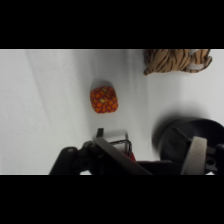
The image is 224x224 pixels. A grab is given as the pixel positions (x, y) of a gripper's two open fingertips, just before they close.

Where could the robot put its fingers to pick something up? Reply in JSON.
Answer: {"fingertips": [[85, 100], [121, 98]]}

